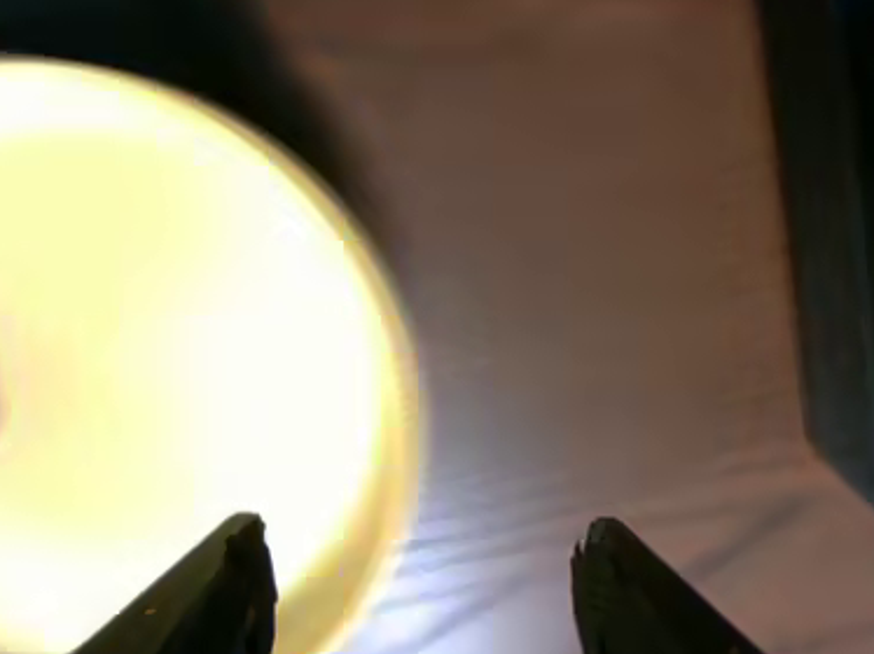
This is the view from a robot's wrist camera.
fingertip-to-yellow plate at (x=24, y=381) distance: 15.4 cm
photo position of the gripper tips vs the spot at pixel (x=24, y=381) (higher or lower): lower
